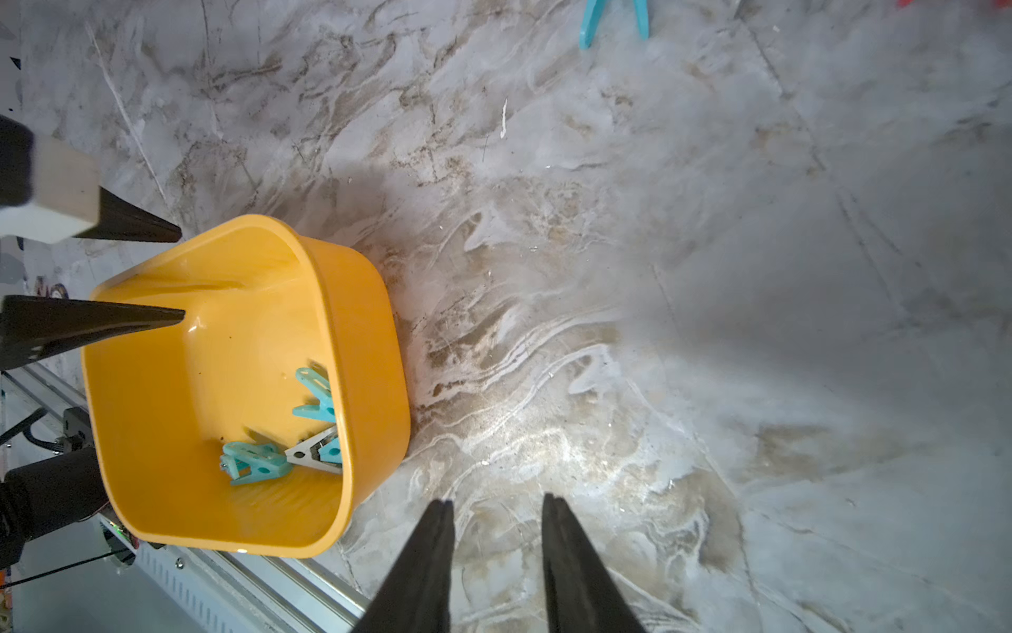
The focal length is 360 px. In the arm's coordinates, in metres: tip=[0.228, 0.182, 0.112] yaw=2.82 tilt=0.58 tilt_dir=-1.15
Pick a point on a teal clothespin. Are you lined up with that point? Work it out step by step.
Teal clothespin: pixel (251, 462)
Spot straight below the gripper: (578, 411)
Offset right in the image ≈ -0.236 m
Offset up in the image ≈ -0.061 m
Image right, in the arm's axes = (cos(yaw), sin(yaw)) = (cos(2.82), sin(2.82)) = (-0.949, 0.316)
Image up, in the arm's axes = (-sin(yaw), cos(yaw)) = (-0.316, -0.949)
Move = offset right × image right + offset up × image up = -0.236 × (-0.949, 0.316) + (-0.061) × (-0.316, -0.949) = (0.243, -0.017) m
Goal = tip + move = (0.228, 0.182) + (0.243, -0.017) = (0.471, 0.165) m
Distance to move = √(0.243² + (-0.017)²) = 0.244 m
Lined up (within 0.02 m)? 0.244 ≥ 0.02, so no
